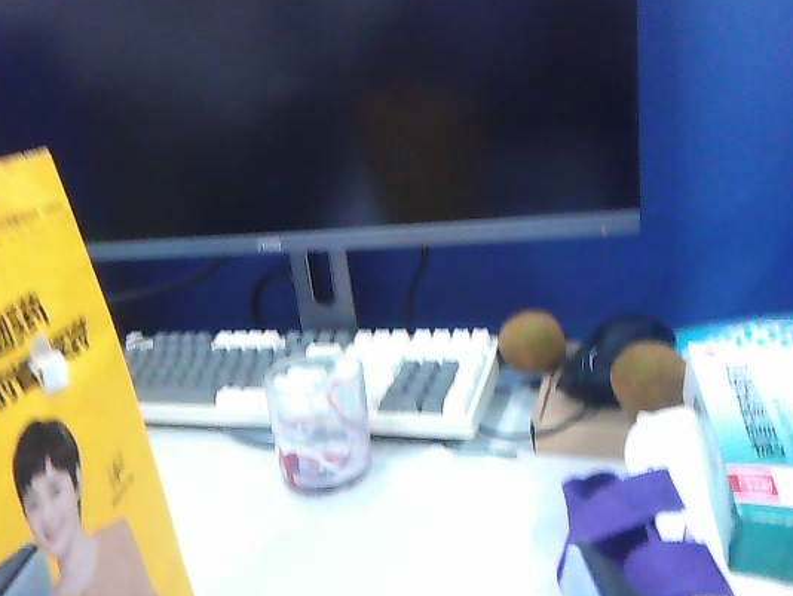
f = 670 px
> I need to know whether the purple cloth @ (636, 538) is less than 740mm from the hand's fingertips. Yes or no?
yes
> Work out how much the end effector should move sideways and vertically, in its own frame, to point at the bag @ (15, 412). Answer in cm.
10.9 left / 6.9 down
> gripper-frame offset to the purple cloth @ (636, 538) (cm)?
14.6 right / 21.9 down / 17.9 forward
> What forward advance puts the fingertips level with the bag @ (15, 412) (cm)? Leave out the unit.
10.4
